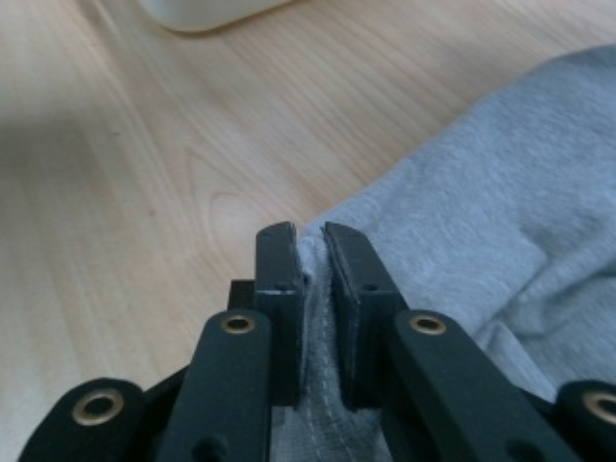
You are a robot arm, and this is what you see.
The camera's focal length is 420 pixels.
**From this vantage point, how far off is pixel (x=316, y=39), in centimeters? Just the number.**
24.5

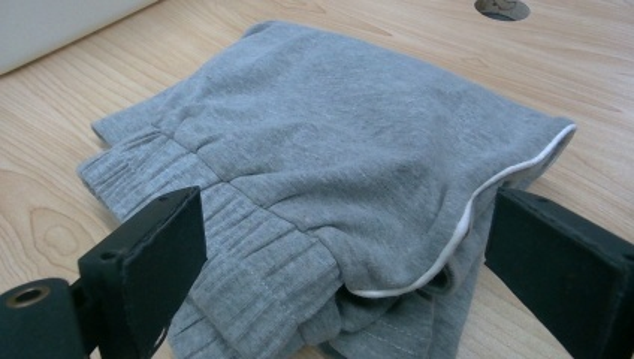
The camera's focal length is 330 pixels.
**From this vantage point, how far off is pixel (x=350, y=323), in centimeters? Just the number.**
12.5

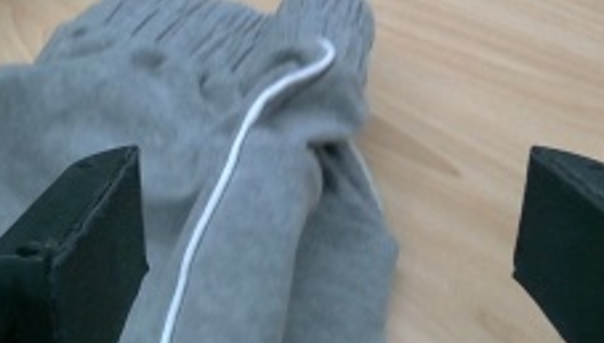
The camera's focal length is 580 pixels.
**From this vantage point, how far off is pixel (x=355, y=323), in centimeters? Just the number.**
19.6

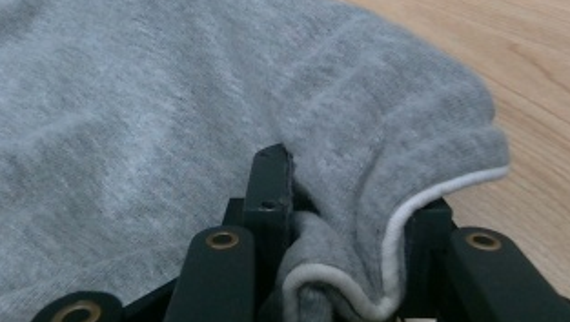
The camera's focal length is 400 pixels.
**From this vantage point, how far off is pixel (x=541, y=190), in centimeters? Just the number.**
11.7

